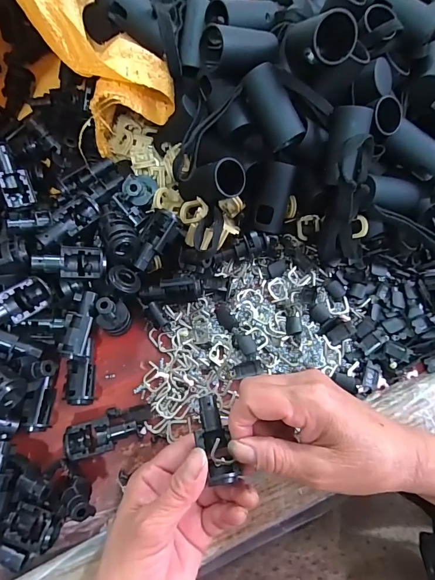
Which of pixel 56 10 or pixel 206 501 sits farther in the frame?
pixel 56 10

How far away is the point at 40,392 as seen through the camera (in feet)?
0.92

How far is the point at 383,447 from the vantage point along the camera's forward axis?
203 millimetres

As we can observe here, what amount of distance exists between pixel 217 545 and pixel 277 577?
0.160 feet

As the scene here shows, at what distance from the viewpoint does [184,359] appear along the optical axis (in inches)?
12.36

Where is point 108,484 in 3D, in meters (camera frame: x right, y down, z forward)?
(-0.085, 0.151, 0.283)

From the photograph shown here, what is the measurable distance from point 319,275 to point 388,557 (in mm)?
229

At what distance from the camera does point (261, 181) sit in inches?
12.72

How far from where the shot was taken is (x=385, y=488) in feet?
0.66

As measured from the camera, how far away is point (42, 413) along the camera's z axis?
0.29m

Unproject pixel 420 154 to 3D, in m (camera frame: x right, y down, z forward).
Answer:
(0.178, -0.119, 0.318)

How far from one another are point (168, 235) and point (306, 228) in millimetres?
139

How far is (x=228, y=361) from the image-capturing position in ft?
1.03

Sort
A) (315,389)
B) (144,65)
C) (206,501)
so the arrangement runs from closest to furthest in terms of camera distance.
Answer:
(315,389), (206,501), (144,65)

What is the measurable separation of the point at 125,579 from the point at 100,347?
17.0 centimetres

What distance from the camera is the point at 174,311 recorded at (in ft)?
1.08

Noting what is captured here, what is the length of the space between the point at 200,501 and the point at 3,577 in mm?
156

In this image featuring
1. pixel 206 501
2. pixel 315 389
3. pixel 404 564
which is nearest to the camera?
pixel 315 389

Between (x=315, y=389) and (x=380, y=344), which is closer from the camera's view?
(x=315, y=389)

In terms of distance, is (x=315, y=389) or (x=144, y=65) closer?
(x=315, y=389)

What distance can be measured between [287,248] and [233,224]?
0.06m

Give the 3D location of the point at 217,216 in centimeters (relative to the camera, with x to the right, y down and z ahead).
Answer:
(0.0, -6.2, 30.8)

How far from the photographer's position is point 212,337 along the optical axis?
322mm
